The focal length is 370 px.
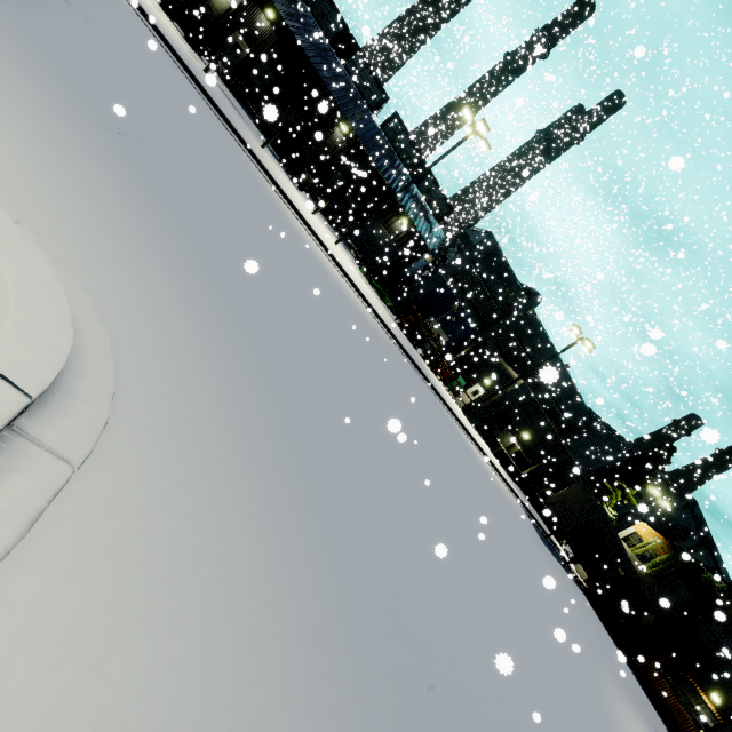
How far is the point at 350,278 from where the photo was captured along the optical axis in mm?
18000

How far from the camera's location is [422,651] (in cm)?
400

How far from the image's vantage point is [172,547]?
2.30m

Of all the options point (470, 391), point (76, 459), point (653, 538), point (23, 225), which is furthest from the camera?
point (653, 538)

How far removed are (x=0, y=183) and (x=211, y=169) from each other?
22.1 ft

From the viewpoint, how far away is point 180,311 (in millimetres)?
3975

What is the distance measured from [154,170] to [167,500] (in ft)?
18.1

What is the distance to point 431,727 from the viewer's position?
3.38 metres

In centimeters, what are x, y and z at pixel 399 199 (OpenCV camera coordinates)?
(272, -1342, 2952)

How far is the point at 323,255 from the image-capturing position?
1645 centimetres

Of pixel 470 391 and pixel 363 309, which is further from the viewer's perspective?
pixel 470 391

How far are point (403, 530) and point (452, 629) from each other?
1.37 meters

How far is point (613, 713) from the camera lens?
34.6 feet

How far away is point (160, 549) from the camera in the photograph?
2.23 meters

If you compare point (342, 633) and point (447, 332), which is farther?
point (447, 332)

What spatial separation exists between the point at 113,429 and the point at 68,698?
1405 millimetres

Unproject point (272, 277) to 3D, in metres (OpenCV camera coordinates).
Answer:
(-1.97, -1.87, 7.73)

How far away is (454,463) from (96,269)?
12.0 m

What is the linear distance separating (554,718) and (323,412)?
6542 millimetres

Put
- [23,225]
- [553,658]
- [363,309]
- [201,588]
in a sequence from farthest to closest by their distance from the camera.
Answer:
[363,309]
[553,658]
[23,225]
[201,588]

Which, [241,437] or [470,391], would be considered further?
[470,391]

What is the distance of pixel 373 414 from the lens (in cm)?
796

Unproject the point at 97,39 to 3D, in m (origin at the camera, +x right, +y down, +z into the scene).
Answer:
(-5.39, -6.57, 7.36)
